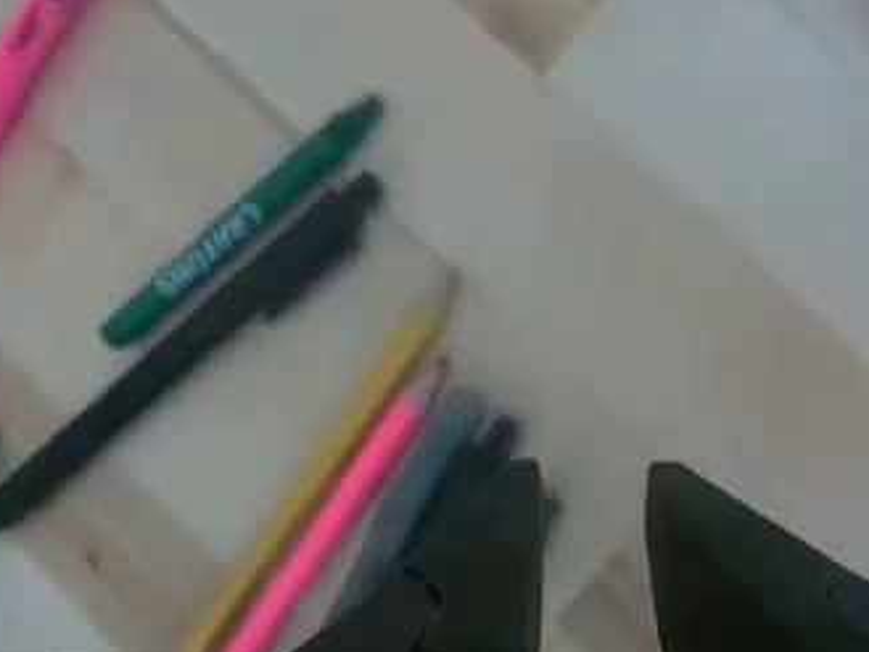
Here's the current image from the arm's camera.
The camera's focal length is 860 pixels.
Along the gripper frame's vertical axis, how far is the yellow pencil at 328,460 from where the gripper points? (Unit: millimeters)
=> down 38 mm
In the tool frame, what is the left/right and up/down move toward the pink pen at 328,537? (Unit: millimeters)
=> left 53 mm, then down 54 mm
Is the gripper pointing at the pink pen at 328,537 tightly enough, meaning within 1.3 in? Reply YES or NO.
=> NO
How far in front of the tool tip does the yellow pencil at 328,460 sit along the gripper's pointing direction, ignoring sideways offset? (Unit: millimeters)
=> 81 mm
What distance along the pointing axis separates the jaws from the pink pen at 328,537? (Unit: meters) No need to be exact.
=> 0.07 m
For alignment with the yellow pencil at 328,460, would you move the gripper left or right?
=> left
